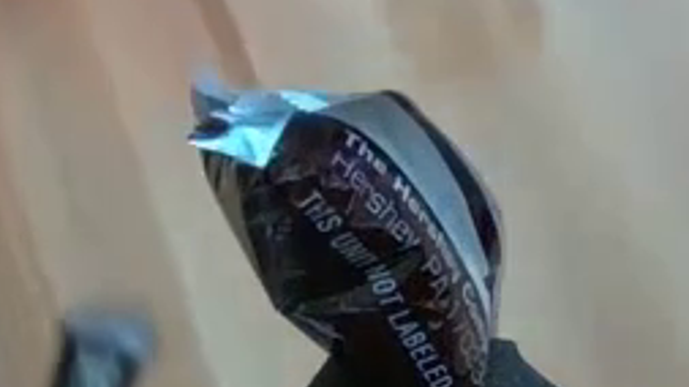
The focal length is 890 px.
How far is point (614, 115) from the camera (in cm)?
24.2
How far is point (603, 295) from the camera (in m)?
0.235
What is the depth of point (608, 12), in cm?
24.6
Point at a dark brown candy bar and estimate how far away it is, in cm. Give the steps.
Position in the image: (366, 257)
Edge pixels: (310, 339), (498, 217)
Size in the image = √((498 − 310)² + (339 − 217)²) = 224 px
True size ≈ 2.4 cm
Depth = focal length × true size / size in the image = 890 × 2.4 / 224 = 9.5 cm
